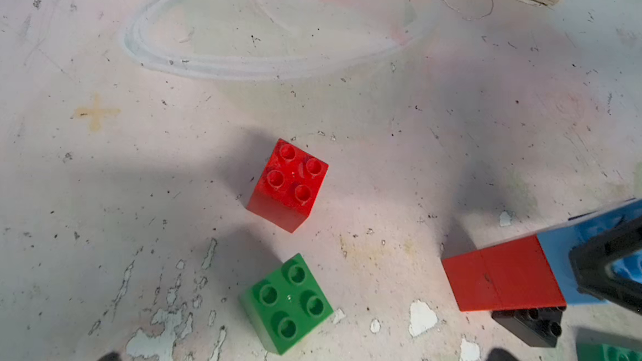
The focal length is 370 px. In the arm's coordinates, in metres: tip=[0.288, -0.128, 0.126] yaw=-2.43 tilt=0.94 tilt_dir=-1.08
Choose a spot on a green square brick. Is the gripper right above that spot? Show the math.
Green square brick: at (287, 302)
Going straight down, the gripper lands at: (240, 342)
Gap right in the picture ≈ 0.016 m
Gap up in the picture ≈ 0.017 m
Picture right, in the arm's axes = (cos(yaw), sin(yaw)) = (cos(-2.43), sin(-2.43)) = (-0.757, -0.653)
Picture up, in the arm's axes = (-sin(yaw), cos(yaw)) = (0.653, -0.757)
Move = gap right · picture right + gap up · picture up = 0.016 · (-0.757, -0.653) + 0.017 · (0.653, -0.757) = (-0.001, -0.023) m
Target = tip + move = (0.288, -0.128) + (-0.001, -0.023) = (0.287, -0.151) m
Distance to move = √((-0.001)² + (-0.023)²) = 0.023 m
Lined up (within 0.02 m)? 0.023 ≥ 0.02, so no
